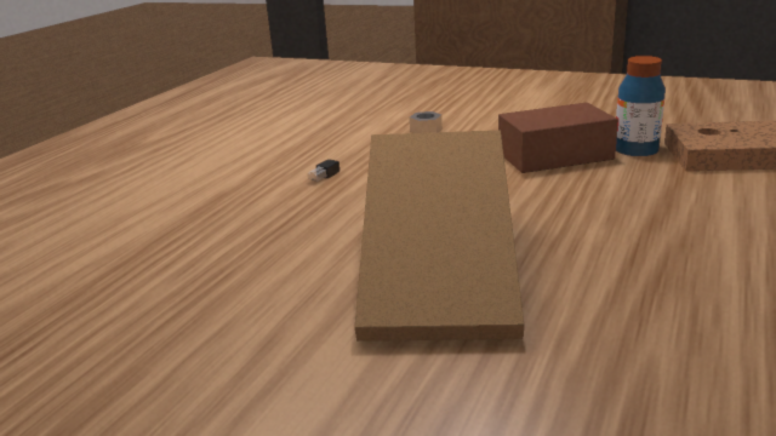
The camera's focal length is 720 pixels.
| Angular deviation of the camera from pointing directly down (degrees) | 65° |
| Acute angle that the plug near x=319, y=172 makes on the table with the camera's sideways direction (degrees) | 57° |
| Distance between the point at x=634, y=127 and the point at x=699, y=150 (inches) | 2.6 in |
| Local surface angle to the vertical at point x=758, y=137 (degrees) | 90° |
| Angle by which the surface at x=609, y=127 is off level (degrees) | 90° |
